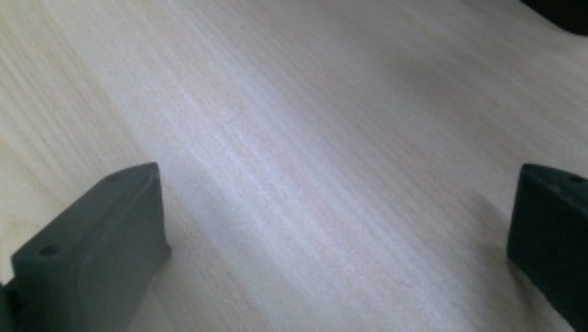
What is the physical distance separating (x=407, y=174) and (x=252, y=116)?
0.148 ft

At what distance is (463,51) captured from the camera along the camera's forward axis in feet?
0.424

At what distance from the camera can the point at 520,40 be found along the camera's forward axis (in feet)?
0.430

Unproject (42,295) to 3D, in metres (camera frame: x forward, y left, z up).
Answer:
(0.058, 0.034, -0.018)

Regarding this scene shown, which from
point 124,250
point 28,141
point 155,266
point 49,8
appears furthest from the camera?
point 49,8

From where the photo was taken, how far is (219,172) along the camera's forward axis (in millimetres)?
112

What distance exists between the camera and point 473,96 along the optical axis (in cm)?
12.1

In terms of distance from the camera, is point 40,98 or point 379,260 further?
point 40,98

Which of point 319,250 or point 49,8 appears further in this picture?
point 49,8

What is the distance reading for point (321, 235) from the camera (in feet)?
0.339

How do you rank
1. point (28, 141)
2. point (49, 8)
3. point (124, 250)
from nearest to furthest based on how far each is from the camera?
point (124, 250) → point (28, 141) → point (49, 8)

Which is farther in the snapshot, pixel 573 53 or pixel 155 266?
pixel 573 53

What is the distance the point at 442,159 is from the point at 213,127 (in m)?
0.063

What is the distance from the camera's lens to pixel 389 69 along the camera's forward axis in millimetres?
127

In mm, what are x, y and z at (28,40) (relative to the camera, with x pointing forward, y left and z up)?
(136, 85, 41)

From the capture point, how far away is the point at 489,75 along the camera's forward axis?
125 millimetres

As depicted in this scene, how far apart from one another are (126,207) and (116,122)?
5.6cm

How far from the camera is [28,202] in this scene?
109 millimetres

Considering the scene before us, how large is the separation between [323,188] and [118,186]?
0.050 metres

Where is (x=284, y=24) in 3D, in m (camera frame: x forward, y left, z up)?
(0.136, 0.003, 0.046)

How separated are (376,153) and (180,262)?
5.7 cm

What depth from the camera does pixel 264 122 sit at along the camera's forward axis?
11.9 cm
